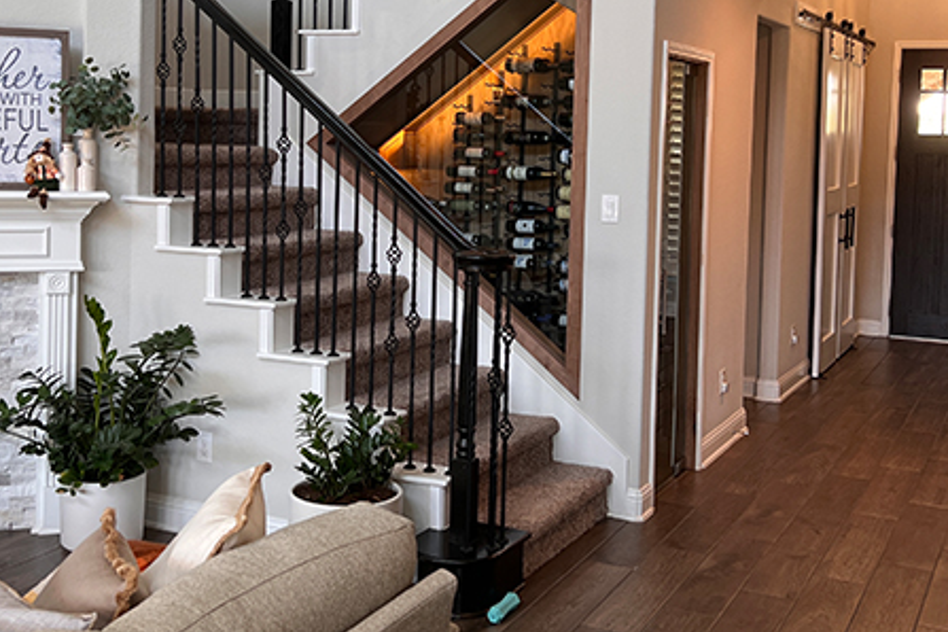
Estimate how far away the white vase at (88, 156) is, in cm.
449.2
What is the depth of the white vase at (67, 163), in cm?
448.8
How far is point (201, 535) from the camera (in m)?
2.217
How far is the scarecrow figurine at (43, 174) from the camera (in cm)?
439.1
